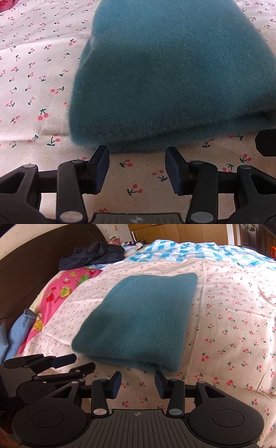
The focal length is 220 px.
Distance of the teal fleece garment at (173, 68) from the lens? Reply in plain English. Roughly 7.8 inches from the viewpoint.
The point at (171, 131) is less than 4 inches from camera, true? No.
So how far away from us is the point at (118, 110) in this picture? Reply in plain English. Somewhere near 7.2 inches.
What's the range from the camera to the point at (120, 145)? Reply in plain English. I'd estimate 7.7 inches.
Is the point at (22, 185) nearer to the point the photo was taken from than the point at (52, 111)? Yes.
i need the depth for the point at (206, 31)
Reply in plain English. Looks like 8.7 inches.
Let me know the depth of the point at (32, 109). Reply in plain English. Maybe 9.9 inches.
